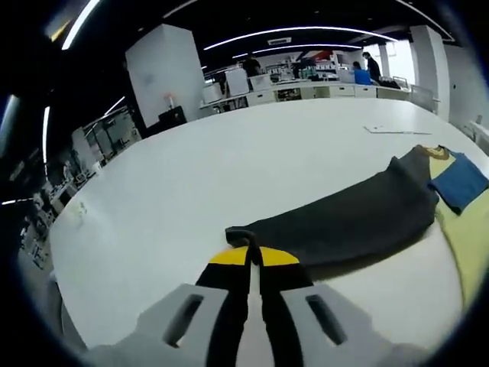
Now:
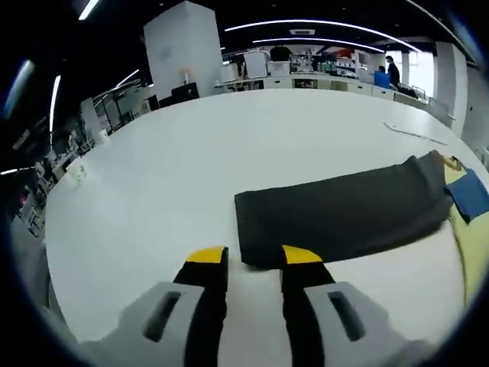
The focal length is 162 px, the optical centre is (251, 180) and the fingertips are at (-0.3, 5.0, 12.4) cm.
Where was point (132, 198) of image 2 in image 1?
[133, 231]
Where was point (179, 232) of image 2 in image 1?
[179, 258]
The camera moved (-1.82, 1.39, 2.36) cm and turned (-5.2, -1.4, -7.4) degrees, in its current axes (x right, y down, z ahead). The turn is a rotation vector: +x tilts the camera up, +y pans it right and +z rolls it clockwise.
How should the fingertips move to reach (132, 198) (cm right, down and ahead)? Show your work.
Same point in image 1: (133, 231)
Lens distortion: too large to triangulate
Depth by eye ≈ 22.7 cm
Right of the camera ≈ -21.0 cm
Down from the camera ≈ 3.1 cm
From the fingertips = (right, down, depth) - fingertips = (-21.0, 3.1, 22.7) - (-0.3, 5.0, 12.4) = (-20.7, -1.9, 10.3) cm
Between the fingers? no
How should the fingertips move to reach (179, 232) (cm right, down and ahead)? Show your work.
Same point in image 1: (179, 258)
Lens distortion: too large to triangulate
Depth by eye ≈ 16.5 cm
Right of the camera ≈ -8.3 cm
Down from the camera ≈ 6.0 cm
From the fingertips = (right, down, depth) - fingertips = (-8.3, 6.0, 16.5) - (-0.3, 5.0, 12.4) = (-8.0, 1.0, 4.1) cm
Between the fingers? no
